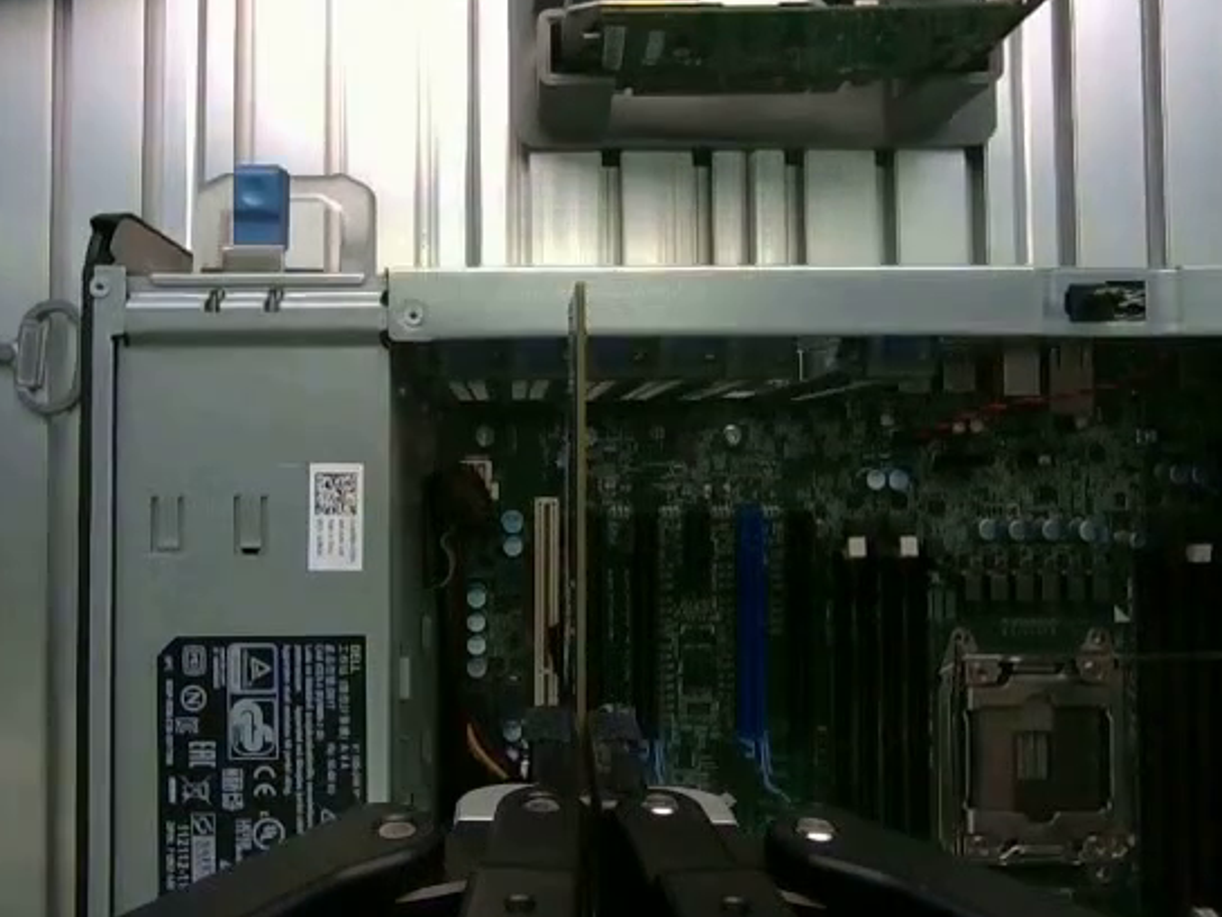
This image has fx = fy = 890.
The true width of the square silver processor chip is eight centimetres.
